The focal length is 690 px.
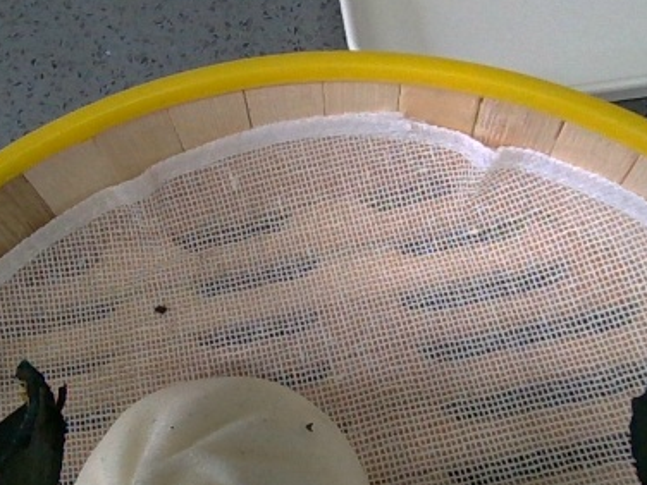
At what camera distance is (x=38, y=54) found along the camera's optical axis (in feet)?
0.80

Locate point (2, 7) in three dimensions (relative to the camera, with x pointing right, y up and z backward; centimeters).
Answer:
(-12.2, 8.9, -25.6)

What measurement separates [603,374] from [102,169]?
0.398ft

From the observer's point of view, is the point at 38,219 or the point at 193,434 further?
the point at 38,219

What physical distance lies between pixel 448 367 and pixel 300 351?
3.4 centimetres

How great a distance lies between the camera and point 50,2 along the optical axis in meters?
0.26

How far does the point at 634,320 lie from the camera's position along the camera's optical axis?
0.15 meters

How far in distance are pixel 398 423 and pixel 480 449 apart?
0.02m

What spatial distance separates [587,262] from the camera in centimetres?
16.0

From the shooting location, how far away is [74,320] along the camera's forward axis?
0.16 m

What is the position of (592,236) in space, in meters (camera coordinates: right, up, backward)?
(0.060, 0.001, -0.158)

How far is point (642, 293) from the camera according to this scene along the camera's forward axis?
0.505 ft

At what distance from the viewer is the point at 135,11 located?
0.818 feet

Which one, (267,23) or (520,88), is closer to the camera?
(520,88)

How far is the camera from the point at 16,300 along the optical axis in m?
0.16

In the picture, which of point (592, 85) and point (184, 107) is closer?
point (184, 107)

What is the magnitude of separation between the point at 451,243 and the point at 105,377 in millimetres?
89

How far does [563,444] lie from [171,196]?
4.19 inches

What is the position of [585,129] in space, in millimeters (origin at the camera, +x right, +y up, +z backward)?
(56, 24, -151)

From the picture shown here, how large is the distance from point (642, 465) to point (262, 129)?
106 millimetres

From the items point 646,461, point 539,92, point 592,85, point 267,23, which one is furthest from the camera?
point 267,23

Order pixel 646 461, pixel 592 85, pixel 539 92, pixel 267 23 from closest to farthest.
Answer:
pixel 646 461
pixel 539 92
pixel 592 85
pixel 267 23

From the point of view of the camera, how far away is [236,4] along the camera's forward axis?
248mm
